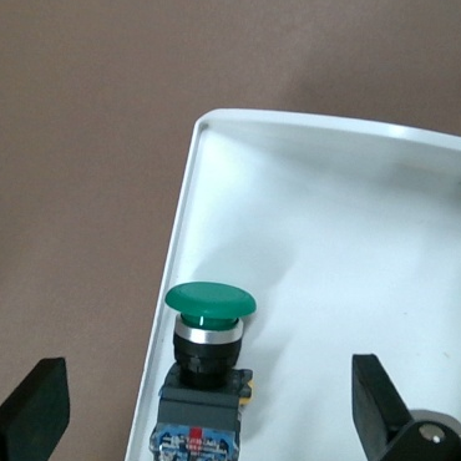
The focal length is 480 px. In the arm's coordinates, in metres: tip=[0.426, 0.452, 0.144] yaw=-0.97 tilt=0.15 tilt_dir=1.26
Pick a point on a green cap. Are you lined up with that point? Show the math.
Green cap: at (209, 305)
Spot straight below the gripper: (220, 340)
Error right in the image ≈ -0.005 m
Error up in the image ≈ 0.014 m
Image right, in the arm's axes = (cos(yaw), sin(yaw)) = (cos(-0.97), sin(-0.97)) = (0.565, -0.825)
Image up, in the arm's axes = (-sin(yaw), cos(yaw)) = (0.825, 0.565)
Move = error right × image right + error up × image up = -0.005 × (0.565, -0.825) + 0.014 × (0.825, 0.565) = (0.009, 0.012) m
New position = tip + move = (0.426, 0.452) + (0.009, 0.012) = (0.435, 0.464) m
Distance to move = √(0.009² + 0.012²) = 0.015 m
Lined up (within 0.02 m)? 0.015 < 0.02, so yes
